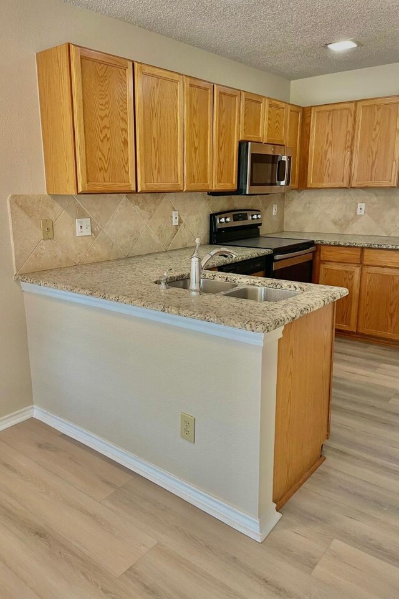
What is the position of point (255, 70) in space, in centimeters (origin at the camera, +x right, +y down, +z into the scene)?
(51, -207, 407)

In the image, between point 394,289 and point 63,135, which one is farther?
point 394,289

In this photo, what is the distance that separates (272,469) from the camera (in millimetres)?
1821

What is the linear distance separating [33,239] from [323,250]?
266cm

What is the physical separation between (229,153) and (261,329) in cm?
224

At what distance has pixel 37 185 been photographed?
2.58m

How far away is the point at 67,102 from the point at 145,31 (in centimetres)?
112

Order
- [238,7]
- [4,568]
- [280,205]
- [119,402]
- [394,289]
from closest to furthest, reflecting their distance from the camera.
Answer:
[4,568] < [119,402] < [238,7] < [394,289] < [280,205]

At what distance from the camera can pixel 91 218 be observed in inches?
115

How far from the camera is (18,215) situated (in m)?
2.50

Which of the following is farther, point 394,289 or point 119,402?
point 394,289

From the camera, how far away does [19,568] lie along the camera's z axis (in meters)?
1.63

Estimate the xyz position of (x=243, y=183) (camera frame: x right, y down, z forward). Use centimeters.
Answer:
(35, -94, 362)

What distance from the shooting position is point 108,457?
232 centimetres

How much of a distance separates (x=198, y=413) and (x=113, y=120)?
168 cm

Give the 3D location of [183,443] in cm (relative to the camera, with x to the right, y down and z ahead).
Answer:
(-7, 63, 198)

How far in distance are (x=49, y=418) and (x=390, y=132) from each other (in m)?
3.52

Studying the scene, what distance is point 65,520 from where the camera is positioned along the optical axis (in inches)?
73.9

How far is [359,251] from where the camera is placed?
3.98 meters

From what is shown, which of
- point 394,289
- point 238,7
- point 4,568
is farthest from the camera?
point 394,289

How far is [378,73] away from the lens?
13.4ft

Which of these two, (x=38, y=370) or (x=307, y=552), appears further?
(x=38, y=370)

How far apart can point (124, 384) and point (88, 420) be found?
418 millimetres
